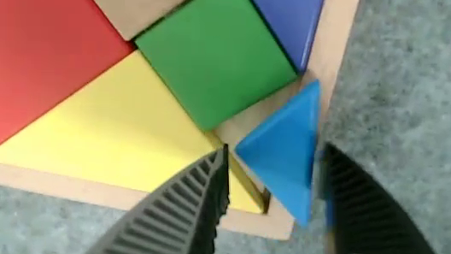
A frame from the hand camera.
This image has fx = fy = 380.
Robot gripper fingers open to 2 cm: is the green square too wide to fit between them? (Y/N) -> Y
To sit in the horizontal centre of the image, should the tray seen at (354, 2) move right or left? -> left
Picture-wise, does getting the green square to the light blue triangle require moving it down or up? -> down
Compared with the green square, is the light blue triangle on the right or the left in the picture? -> right
